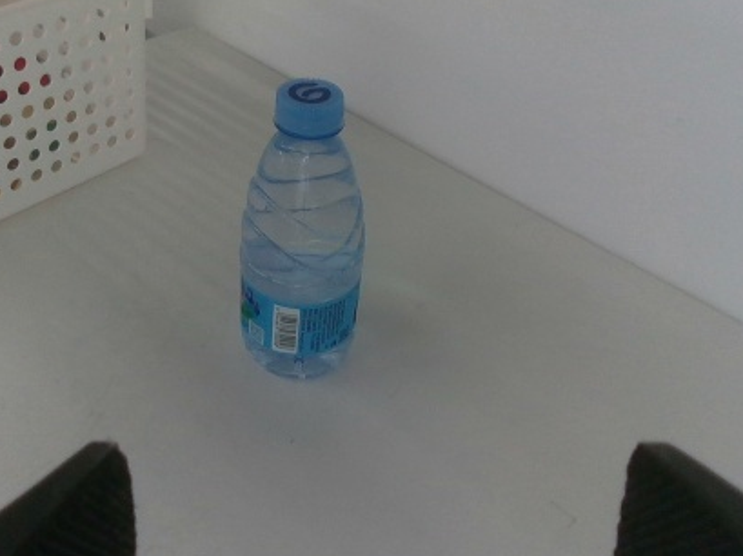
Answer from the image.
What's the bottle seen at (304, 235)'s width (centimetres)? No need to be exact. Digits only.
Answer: 6
